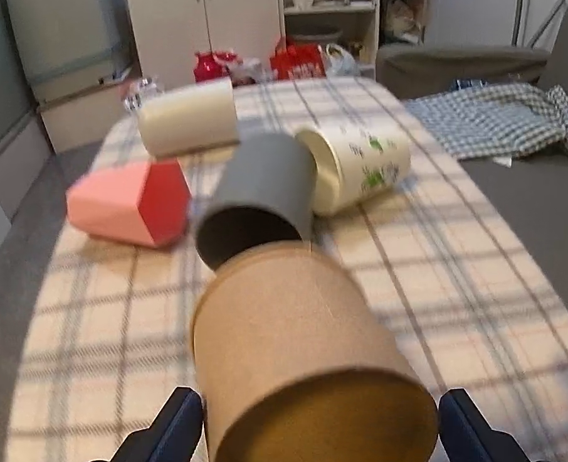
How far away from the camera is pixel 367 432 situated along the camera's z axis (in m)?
0.099

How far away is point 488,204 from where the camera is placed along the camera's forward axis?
1.002 feet

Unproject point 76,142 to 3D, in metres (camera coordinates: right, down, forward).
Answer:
(-1.080, -0.494, 1.775)

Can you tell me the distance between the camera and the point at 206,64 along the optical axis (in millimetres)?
1460

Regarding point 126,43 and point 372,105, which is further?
point 126,43

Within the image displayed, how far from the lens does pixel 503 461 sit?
2.51 inches

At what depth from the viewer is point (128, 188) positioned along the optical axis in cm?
26.3

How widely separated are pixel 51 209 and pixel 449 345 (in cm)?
155.5

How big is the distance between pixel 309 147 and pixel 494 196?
51.4cm

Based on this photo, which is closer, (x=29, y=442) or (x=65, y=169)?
(x=29, y=442)

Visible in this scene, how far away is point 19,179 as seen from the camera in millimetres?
1461

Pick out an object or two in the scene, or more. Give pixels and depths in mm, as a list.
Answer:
- brown paper cup [296,378]: 91 mm
- pink-red box [126,205]: 257 mm

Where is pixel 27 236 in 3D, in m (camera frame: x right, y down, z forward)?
(-0.982, -0.022, 1.238)

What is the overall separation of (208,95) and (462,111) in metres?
0.726

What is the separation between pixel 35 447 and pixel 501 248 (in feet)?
1.171

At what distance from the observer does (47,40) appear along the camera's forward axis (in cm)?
140.4

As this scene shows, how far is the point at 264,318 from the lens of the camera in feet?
0.385

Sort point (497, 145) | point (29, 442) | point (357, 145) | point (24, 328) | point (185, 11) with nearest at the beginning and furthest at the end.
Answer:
1. point (29, 442)
2. point (357, 145)
3. point (497, 145)
4. point (24, 328)
5. point (185, 11)
